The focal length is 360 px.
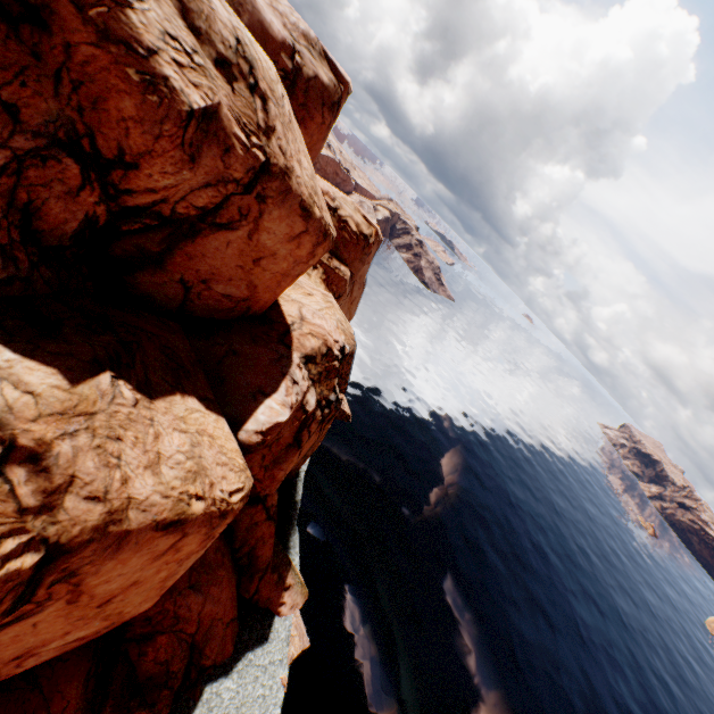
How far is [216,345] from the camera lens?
69.0ft

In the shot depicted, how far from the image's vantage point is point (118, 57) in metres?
10.6

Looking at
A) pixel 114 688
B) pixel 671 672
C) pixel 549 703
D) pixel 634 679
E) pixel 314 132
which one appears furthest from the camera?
pixel 671 672

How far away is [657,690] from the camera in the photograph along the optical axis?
56677 millimetres

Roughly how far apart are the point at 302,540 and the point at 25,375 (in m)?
28.1

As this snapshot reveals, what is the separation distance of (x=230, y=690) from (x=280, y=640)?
192 inches

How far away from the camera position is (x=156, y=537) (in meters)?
12.7

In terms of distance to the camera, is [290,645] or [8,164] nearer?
[8,164]

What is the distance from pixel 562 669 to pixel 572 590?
17.8 m

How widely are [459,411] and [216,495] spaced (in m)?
69.4

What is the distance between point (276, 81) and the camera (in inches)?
705

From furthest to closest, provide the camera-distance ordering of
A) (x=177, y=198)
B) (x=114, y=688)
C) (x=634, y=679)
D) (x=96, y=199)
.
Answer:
(x=634, y=679)
(x=114, y=688)
(x=177, y=198)
(x=96, y=199)

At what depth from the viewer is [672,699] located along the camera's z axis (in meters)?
57.9

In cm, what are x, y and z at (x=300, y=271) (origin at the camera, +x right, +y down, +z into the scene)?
(-352, -538, 2284)

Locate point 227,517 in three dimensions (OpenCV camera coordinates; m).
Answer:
(-5.55, 6.94, 15.62)

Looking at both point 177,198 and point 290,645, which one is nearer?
point 177,198

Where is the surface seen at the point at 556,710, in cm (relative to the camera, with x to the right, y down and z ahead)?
(2175, 3847, 3961)

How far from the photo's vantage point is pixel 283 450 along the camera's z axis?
23187 millimetres

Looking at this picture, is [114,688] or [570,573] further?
[570,573]

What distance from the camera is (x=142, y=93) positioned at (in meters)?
11.0

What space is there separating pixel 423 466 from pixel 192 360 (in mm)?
43998

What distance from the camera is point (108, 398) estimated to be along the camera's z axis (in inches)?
460

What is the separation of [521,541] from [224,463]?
2335 inches
